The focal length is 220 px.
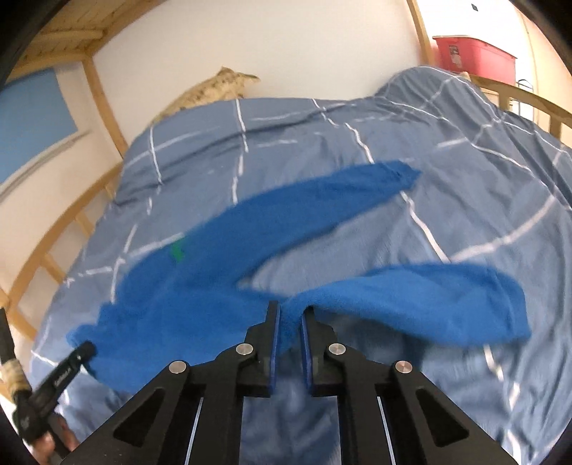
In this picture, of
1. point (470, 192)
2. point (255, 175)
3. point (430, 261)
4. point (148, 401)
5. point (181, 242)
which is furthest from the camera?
point (255, 175)

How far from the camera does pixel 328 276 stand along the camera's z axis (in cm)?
26.8

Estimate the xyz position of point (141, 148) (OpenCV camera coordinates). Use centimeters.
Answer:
(-54.8, -36.1, 62.8)

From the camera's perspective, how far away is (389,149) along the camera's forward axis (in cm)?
44.1

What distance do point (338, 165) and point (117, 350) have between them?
0.524m

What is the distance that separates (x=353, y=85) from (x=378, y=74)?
0.164 m

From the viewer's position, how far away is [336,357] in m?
0.070

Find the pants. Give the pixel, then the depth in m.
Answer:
[221, 279], 0.291 m

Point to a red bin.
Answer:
(471,53)

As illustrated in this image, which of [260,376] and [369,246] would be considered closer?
[260,376]

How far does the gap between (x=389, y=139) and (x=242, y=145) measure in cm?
46.7

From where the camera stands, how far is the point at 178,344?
218mm

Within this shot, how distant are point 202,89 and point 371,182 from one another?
2.443 feet

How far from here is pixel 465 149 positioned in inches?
13.91

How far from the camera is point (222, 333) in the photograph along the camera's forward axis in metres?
0.225

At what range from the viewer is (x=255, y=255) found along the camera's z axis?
1.020 ft

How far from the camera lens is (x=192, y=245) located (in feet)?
1.213

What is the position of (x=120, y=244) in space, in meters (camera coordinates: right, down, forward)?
(-0.464, -0.005, 0.480)

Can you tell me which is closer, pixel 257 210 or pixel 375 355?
pixel 375 355
